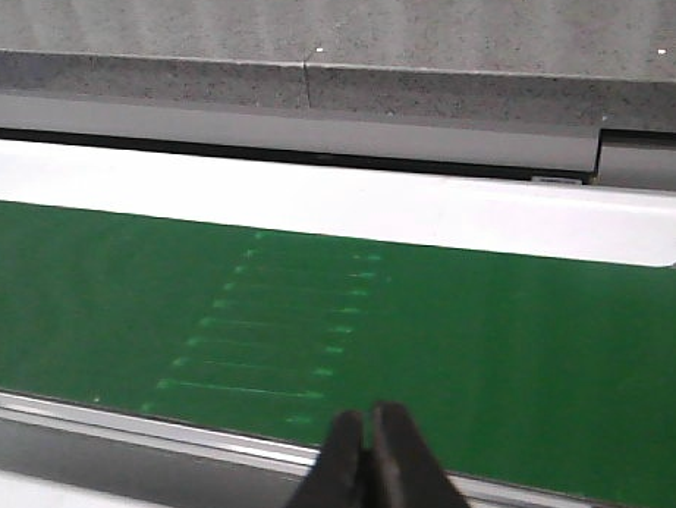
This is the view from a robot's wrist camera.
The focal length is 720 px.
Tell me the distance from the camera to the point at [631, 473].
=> 11.1 in
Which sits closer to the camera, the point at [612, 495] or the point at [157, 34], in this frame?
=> The point at [612, 495]
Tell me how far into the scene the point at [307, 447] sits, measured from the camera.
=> 12.3 in
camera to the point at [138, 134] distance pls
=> 26.8 in
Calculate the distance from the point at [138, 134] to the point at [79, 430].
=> 15.2 in
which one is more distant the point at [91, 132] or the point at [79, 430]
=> The point at [91, 132]
